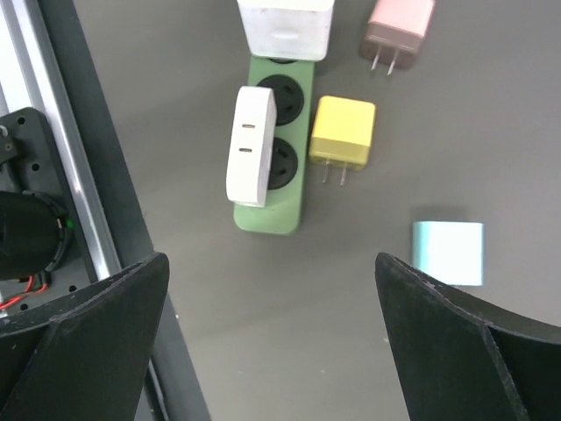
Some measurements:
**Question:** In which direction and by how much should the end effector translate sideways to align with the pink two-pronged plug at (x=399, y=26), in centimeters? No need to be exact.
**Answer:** Right by 9 cm

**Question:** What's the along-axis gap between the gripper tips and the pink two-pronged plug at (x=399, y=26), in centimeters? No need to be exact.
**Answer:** 18 cm

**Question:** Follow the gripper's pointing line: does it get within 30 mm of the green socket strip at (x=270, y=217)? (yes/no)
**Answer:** No

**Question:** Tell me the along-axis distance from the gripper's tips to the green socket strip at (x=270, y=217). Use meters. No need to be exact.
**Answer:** 0.07 m

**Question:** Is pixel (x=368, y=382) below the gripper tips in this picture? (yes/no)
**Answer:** Yes

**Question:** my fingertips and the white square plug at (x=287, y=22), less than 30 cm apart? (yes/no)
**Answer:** Yes

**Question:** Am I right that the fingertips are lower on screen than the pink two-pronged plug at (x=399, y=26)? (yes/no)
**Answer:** Yes

